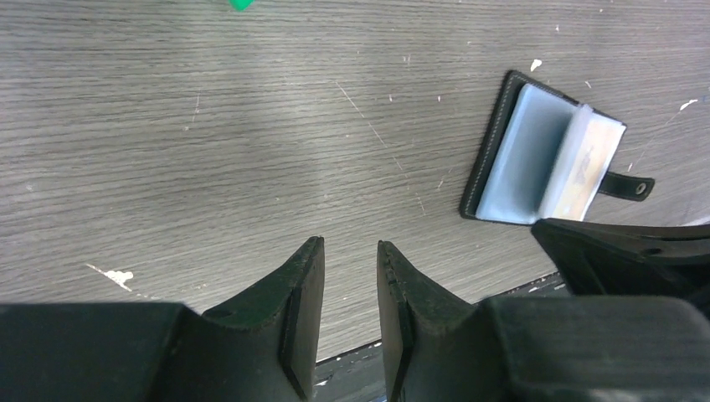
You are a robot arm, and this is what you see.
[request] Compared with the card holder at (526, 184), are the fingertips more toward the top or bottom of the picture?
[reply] Bottom
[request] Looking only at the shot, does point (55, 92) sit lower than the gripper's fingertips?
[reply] No
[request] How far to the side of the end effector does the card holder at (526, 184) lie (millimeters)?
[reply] Right 134mm
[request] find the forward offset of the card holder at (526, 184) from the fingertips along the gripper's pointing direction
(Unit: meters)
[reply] Roughly 0.107m
